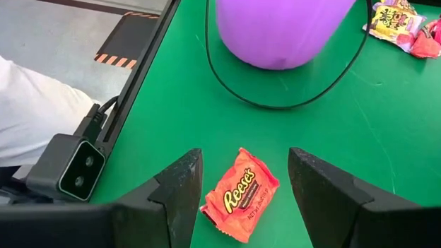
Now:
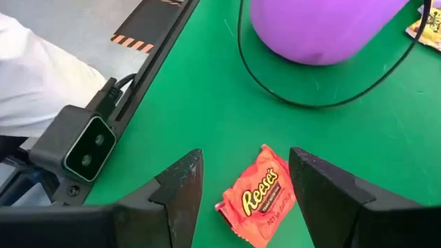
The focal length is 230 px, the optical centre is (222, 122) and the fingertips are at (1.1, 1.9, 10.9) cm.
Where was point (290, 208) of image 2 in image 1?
[267, 203]
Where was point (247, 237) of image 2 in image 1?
[230, 232]
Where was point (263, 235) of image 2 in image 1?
[245, 229]
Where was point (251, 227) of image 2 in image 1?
[233, 223]
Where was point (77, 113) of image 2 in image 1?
[66, 140]
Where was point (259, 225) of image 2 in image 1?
[241, 221]
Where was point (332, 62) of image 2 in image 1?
[296, 65]
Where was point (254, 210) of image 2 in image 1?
[234, 207]
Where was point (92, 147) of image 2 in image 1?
[83, 169]
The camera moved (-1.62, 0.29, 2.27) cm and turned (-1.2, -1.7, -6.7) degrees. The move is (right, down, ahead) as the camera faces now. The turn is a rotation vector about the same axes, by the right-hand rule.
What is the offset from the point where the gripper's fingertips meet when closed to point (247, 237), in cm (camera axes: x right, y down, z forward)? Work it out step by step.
Same point in image 1: (230, 232)
Lens distortion: small
Without the rotation = (230, 232) rotated by (1.2, 1.7, 6.7) degrees = (224, 227)
Parallax in x = 224 - 247 = -23 px
Pixels from centre = 224 - 222 = 2 px
Depth = (focal length * move right - pixels from centre * move ahead) / parallax = (230 * (-1.62) - 2 * 2.27) / (-23) = (-372.6 - 4.54) / (-23) = -377.14 / (-23) = 16.4 cm
Right of the camera = (x - centre x) * depth / focal length = (247 - 222) * 16.4 / 230 = 1.8 cm
Down from the camera = (y - centre y) * depth / focal length = (237 - 122) * 16.4 / 230 = 8.2 cm
From the fingertips = (right, down, depth) - fingertips = (1.8, 8.2, 16.4) - (1.1, 1.9, 10.9) = (0.7, 6.3, 5.5) cm
Would the fingertips close on that exact spot? no
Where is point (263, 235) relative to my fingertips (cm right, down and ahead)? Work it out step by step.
Same point in image 1: (245, 229)
Lens distortion: small
Without the rotation = (245, 229) rotated by (1.2, 1.7, 6.7) degrees = (239, 226)
Parallax in x = 239 - 263 = -24 px
Pixels from centre = 239 - 222 = 17 px
Depth = (focal length * move right - pixels from centre * move ahead) / parallax = (230 * (-1.62) - 17 * 2.27) / (-24) = (-372.6 - 38.59) / (-24) = -411.19 / (-24) = 17.1 cm
Right of the camera = (x - centre x) * depth / focal length = (263 - 222) * 17.1 / 230 = 3.0 cm
Down from the camera = (y - centre y) * depth / focal length = (235 - 122) * 17.1 / 230 = 8.4 cm
From the fingertips = (right, down, depth) - fingertips = (3.0, 8.4, 17.1) - (1.1, 1.9, 10.9) = (1.9, 6.5, 6.2) cm
Would the fingertips close on that exact spot? no
